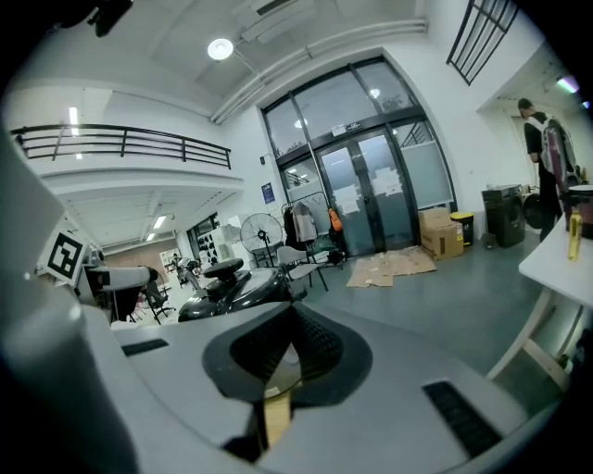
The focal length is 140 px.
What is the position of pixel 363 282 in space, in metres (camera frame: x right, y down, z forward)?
(0.984, 0.693, 1.817)

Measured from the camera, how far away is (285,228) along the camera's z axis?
278.8 cm

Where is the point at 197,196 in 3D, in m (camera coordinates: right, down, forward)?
(-2.760, -1.074, 3.460)

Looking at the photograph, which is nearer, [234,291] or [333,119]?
[234,291]

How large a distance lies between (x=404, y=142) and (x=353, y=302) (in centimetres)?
310.1

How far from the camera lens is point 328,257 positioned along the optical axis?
2.732 m

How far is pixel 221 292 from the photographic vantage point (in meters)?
0.210

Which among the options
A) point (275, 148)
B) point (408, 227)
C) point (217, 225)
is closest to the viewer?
point (408, 227)

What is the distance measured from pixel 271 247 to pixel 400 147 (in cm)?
351.4

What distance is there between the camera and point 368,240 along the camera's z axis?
8.946ft

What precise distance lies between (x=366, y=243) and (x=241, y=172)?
3.533m

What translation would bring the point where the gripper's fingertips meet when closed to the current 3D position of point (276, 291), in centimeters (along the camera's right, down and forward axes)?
(-2.7, 5.3, 14.3)

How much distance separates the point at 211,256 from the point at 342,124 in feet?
20.423

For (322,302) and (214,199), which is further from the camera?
(214,199)

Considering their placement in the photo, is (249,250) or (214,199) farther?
(214,199)

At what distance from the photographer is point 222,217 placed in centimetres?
404.7

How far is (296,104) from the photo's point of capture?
2777 millimetres

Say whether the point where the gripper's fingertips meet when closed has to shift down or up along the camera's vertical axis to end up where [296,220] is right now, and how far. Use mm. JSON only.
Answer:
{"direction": "up", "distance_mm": 316}

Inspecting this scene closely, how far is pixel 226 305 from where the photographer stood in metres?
0.190

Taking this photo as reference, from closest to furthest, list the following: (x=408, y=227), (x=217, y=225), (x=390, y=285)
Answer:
(x=390, y=285) → (x=408, y=227) → (x=217, y=225)

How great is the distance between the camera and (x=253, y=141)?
310.5 cm

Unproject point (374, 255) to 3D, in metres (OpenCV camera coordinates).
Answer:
(1.631, 0.423, 2.604)

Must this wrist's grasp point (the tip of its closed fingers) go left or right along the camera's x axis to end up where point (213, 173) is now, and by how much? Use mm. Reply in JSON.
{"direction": "left", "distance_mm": 1763}

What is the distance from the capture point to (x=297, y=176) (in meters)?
3.146

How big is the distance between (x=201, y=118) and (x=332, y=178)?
3989 mm

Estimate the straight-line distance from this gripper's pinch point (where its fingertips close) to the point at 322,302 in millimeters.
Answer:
1838

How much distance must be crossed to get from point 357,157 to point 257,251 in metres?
3.095
